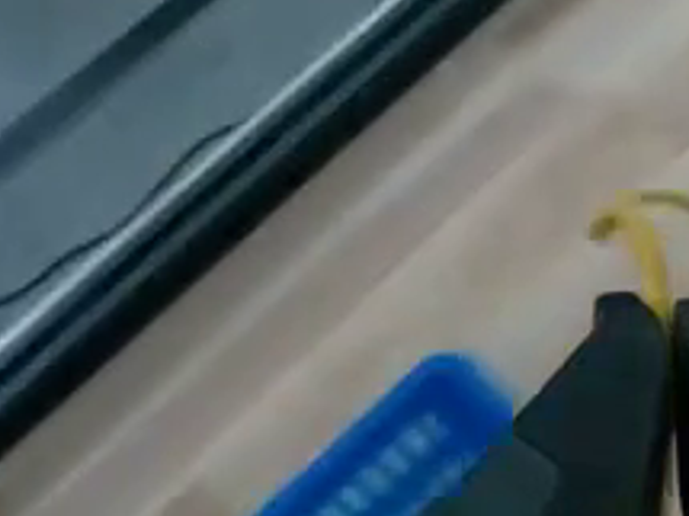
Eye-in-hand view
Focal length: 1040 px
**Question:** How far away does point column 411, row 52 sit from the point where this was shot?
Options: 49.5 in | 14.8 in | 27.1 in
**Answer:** 14.8 in

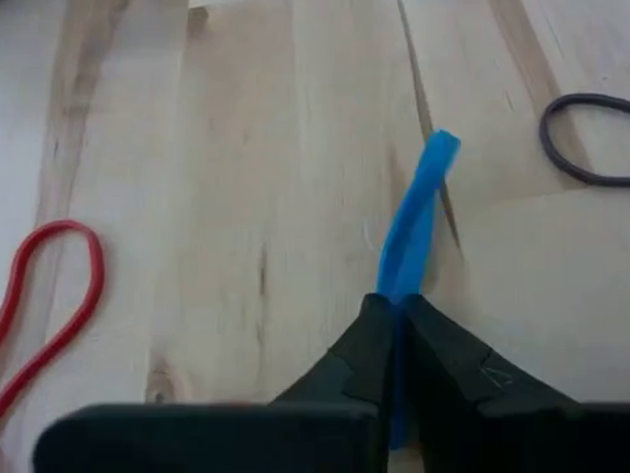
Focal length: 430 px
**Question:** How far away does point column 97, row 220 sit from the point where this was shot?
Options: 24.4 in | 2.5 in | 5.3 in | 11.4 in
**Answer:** 5.3 in

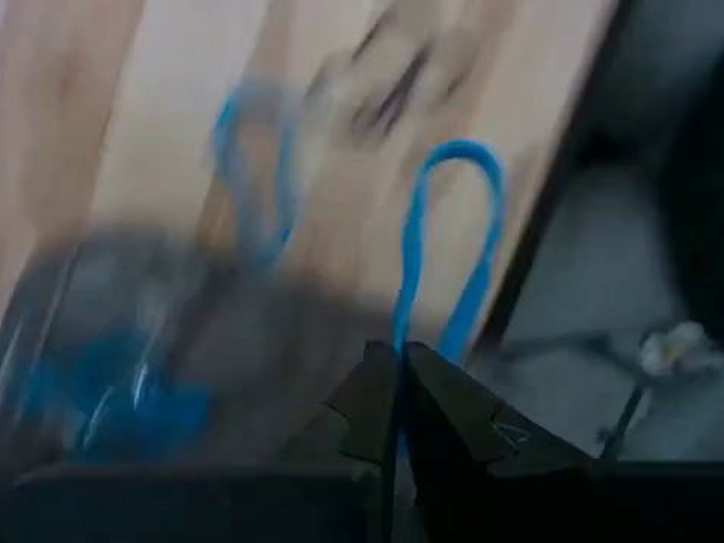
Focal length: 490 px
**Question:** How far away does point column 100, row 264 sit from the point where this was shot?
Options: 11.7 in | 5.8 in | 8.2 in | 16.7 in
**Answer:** 8.2 in

